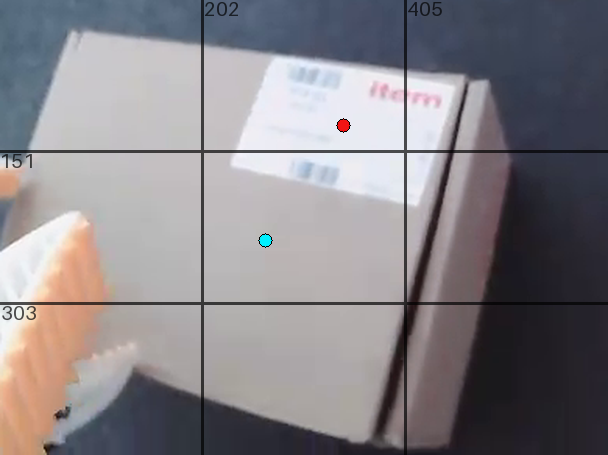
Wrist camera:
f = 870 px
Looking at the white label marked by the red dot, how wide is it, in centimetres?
4.4
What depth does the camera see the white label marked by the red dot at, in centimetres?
29.3
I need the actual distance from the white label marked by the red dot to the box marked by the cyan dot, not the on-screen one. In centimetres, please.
4.7
